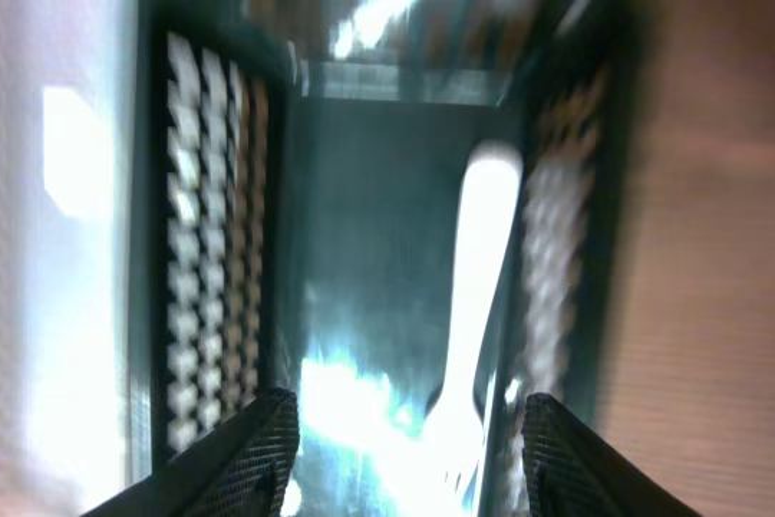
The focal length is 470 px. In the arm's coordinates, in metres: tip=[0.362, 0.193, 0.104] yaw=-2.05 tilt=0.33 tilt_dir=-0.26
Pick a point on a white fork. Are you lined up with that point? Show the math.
White fork: at (490, 193)
Going straight down, the gripper lands at: (427, 308)
Offset right in the image ~ 0.026 m
Offset up in the image ~ 0.051 m
Image right, in the arm's axes = (cos(yaw), sin(yaw)) = (cos(-2.05), sin(-2.05)) = (-0.461, -0.887)
Image up, in the arm's axes = (-sin(yaw), cos(yaw)) = (0.887, -0.461)
Move = offset right * image right + offset up * image up = 0.026 * (-0.461, -0.887) + 0.051 * (0.887, -0.461) = (0.033, -0.047) m
Target = tip + move = (0.362, 0.193) + (0.033, -0.047) = (0.395, 0.146) m
Length of the move = sqrt(0.033**2 + (-0.047)**2) = 0.057 m
Lined up (within 0.02 m)? 0.057 >= 0.02, so no
